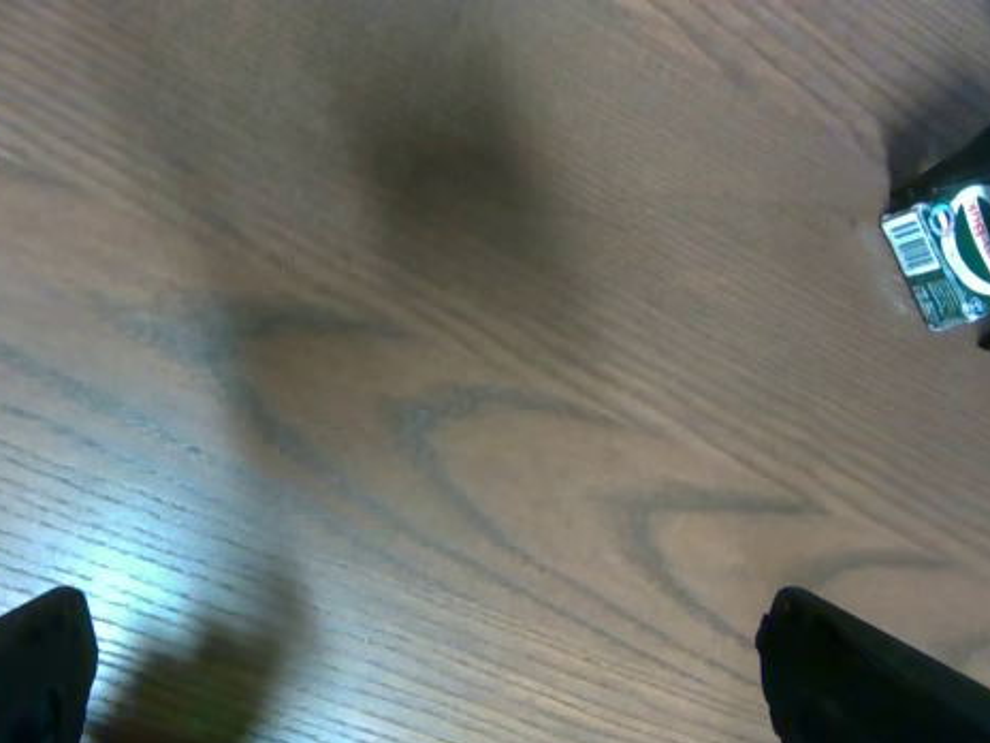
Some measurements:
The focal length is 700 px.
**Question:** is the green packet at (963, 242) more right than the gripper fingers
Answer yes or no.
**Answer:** Yes

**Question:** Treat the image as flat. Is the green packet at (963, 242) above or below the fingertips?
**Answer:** Above

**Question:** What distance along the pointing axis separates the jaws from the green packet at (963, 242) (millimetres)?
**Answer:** 259

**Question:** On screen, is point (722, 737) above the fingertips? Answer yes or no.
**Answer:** No

